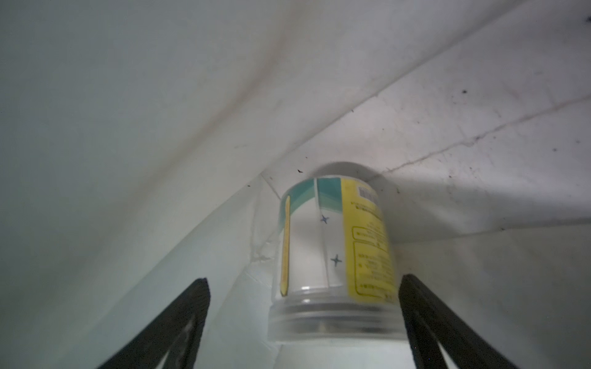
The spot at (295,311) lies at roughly 0.105 m from the camera.
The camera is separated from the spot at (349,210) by 0.124 m.
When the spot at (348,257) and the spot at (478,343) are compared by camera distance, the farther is the spot at (348,257).
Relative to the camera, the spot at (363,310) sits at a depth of 0.097 m.
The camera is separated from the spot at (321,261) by 0.111 m.
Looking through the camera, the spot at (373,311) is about 0.098 m away.
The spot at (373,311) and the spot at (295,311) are 0.038 m apart.
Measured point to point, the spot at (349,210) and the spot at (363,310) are 0.048 m apart.
